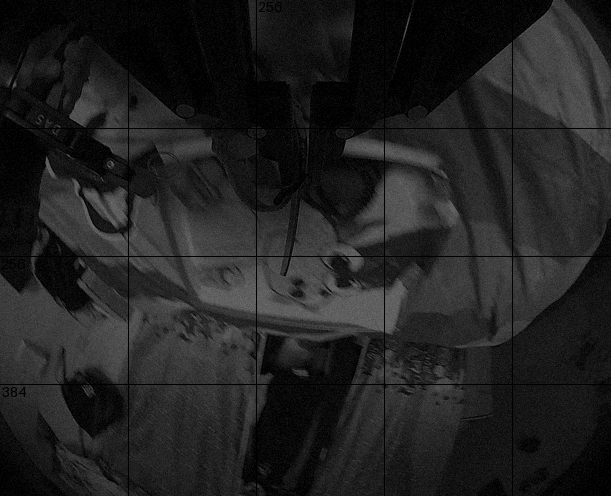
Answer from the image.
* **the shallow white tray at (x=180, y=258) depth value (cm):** 33.1
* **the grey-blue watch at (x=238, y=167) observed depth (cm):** 13.2
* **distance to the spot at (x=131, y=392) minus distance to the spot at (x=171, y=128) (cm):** 41.8
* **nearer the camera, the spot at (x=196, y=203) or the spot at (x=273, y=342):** spot at (x=196, y=203)
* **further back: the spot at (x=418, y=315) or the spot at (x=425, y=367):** spot at (x=425, y=367)
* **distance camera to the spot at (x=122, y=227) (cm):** 36.9
